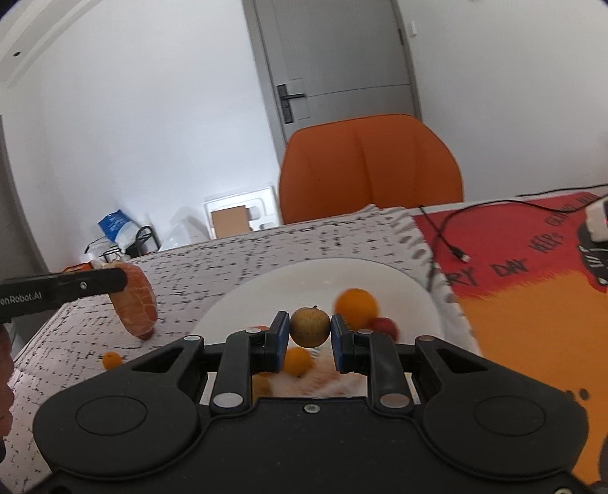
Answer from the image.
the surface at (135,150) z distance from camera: 61.4 inches.
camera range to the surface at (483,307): 9.2 inches.
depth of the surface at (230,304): 10.5 inches.
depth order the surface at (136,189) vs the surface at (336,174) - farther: The surface at (136,189).
